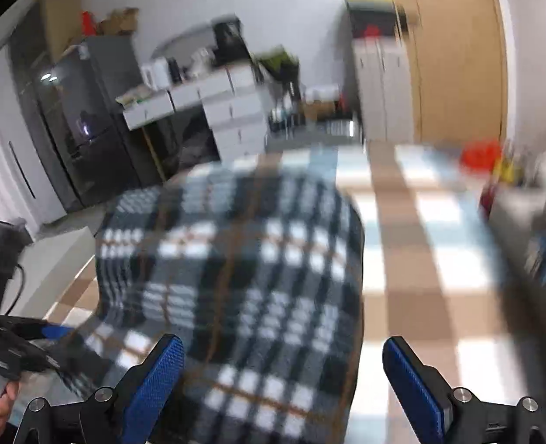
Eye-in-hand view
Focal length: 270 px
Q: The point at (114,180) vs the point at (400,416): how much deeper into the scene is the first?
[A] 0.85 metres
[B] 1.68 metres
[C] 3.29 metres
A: B
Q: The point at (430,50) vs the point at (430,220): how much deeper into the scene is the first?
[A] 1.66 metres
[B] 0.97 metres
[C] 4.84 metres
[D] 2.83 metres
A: B
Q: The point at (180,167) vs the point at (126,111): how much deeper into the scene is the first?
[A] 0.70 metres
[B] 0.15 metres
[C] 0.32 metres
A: C
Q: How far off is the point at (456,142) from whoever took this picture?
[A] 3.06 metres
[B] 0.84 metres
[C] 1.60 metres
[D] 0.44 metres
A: C
